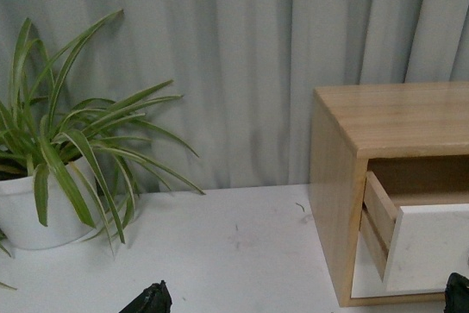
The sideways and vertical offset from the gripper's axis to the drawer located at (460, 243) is 14.0 cm to the right and 8.7 cm down.
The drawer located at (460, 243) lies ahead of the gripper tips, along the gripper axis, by 13.3 cm.
